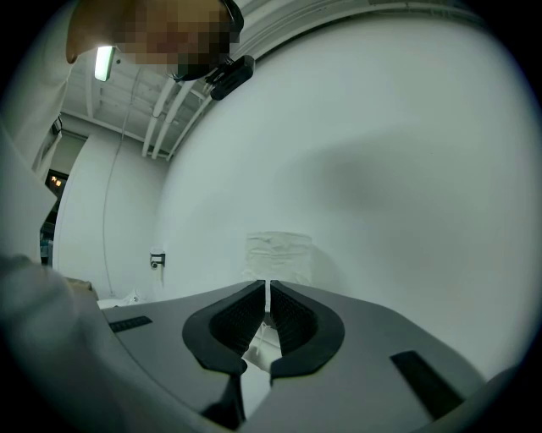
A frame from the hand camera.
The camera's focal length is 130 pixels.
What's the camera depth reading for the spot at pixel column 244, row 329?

7.5 cm

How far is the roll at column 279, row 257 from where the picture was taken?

14.4 cm

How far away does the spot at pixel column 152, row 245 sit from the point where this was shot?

135.8 cm

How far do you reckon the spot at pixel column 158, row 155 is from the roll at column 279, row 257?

234.8 cm

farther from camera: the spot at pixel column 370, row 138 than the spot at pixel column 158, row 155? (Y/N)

N

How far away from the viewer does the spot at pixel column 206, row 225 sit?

41.8 cm

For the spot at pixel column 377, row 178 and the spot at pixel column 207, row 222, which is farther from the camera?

The spot at pixel column 207, row 222

